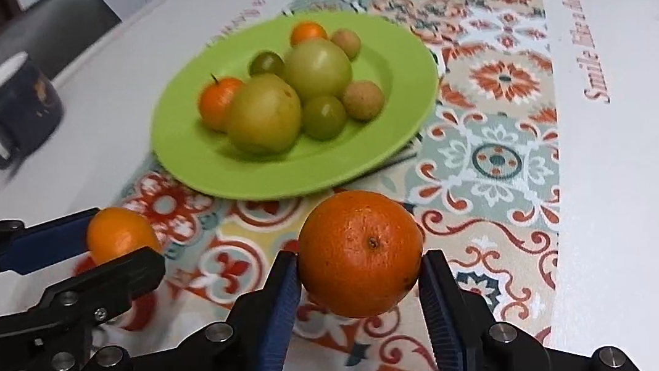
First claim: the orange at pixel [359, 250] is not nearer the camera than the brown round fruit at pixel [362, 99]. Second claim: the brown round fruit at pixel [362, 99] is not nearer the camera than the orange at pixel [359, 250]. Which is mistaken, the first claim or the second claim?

the first claim

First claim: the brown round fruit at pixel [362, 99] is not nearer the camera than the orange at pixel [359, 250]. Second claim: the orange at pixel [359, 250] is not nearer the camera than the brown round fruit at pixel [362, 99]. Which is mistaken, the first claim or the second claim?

the second claim

